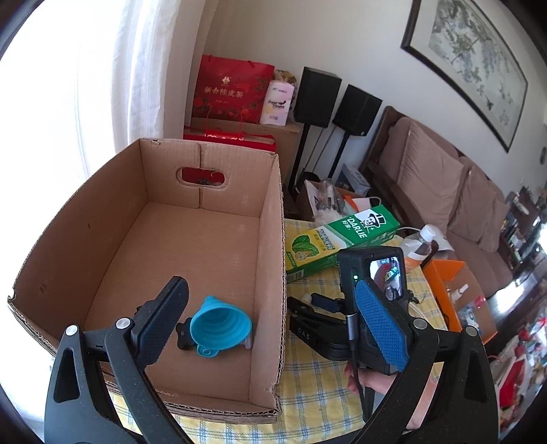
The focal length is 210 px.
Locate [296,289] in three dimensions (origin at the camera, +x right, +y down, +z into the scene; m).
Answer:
(0.040, 0.109, 0.320)

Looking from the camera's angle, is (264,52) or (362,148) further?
(362,148)

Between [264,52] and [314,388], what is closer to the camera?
[314,388]

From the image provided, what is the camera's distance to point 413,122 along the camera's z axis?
823mm

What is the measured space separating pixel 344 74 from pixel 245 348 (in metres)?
1.132

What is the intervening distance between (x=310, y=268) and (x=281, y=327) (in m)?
0.194

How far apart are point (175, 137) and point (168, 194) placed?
0.459 ft

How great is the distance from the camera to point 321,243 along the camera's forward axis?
319 mm

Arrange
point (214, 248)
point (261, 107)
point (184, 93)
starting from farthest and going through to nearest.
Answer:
1. point (261, 107)
2. point (184, 93)
3. point (214, 248)

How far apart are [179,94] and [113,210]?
0.859 feet

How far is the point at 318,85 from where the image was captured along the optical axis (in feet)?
2.112

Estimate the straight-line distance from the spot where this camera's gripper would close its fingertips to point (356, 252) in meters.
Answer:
0.083

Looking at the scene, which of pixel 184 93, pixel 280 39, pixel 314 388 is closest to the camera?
pixel 314 388

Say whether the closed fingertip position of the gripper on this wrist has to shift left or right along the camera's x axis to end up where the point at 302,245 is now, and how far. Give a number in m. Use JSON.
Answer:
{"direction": "right", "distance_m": 0.047}

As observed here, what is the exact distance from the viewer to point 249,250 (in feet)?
1.158

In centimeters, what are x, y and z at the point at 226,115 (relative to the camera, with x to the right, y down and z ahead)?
(-14.2, -32.9, 59.8)

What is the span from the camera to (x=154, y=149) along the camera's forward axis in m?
0.313

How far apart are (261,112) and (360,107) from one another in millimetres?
467

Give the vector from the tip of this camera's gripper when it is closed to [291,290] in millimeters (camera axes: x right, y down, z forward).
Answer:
(31, 75, 186)

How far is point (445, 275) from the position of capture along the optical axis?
0.504m

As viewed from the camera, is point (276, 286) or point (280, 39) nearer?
point (276, 286)

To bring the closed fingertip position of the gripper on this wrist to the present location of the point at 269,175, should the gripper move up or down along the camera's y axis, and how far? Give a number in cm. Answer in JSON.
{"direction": "up", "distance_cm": 11.1}

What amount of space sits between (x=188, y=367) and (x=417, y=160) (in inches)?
45.53

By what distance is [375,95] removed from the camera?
2.905ft

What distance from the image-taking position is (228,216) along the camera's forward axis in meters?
0.403

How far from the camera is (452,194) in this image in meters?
0.913

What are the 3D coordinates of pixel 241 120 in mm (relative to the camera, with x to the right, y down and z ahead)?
(-97, -319, 619)
